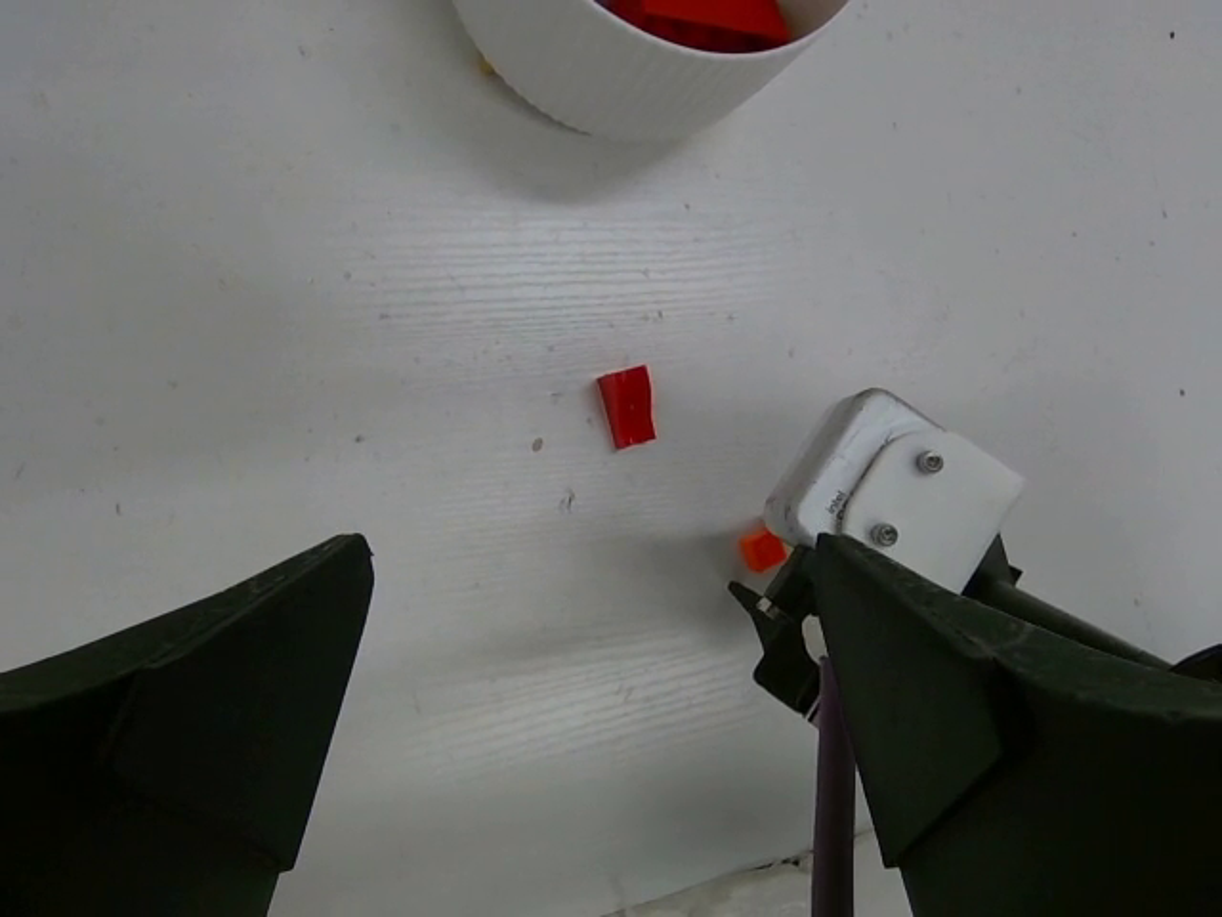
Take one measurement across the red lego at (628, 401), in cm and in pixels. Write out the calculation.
Real size ≈ 3.3 cm
Edges: (621, 371), (639, 443)
Size in the image = sqrt((639 - 621)^2 + (443 - 371)^2) = 74 px
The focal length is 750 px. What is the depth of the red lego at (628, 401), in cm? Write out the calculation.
Distance = focal length * real size / size in the image = 750 * 3.3 / 74 = 33.4 cm
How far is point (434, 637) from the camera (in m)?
0.299
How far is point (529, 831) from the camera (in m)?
0.313
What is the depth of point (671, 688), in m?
0.334
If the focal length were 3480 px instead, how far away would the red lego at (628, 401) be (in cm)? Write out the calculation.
Distance = focal length * real size / size in the image = 3480 * 3.3 / 74 = 155.2 cm
